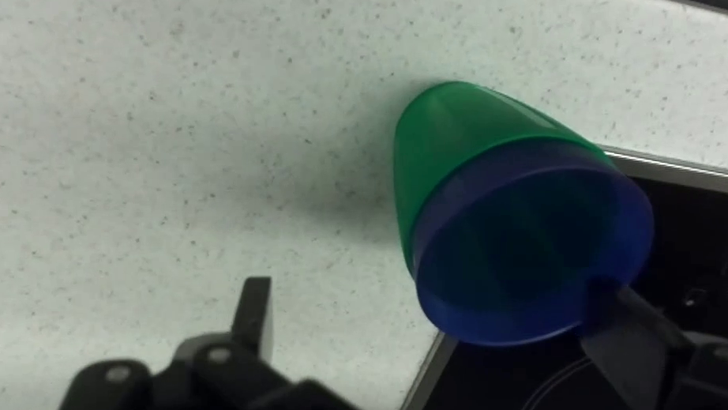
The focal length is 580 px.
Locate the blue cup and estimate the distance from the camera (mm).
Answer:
(524, 242), 235 mm

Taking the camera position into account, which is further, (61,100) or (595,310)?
(61,100)

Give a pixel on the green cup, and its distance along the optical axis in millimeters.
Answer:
(458,125), 210 millimeters

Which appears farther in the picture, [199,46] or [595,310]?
[199,46]

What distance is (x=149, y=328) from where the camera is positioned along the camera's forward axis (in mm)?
310

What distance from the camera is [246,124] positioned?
0.838 ft

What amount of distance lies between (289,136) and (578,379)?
262 millimetres

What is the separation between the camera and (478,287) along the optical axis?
0.227 metres

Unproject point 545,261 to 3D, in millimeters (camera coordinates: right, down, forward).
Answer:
(69, 22, 229)

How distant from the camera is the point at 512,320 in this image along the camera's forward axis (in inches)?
8.84

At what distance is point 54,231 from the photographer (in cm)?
26.7

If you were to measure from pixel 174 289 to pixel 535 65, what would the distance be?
20.8cm

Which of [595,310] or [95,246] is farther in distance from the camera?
[95,246]

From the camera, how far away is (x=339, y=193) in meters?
0.284

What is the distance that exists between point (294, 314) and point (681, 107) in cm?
22.0

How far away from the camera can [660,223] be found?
324 mm

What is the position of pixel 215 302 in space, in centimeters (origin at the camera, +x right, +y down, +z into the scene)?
(-8.1, 5.3, 30.8)

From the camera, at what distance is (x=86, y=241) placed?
273 mm

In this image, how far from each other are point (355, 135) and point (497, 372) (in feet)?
0.648
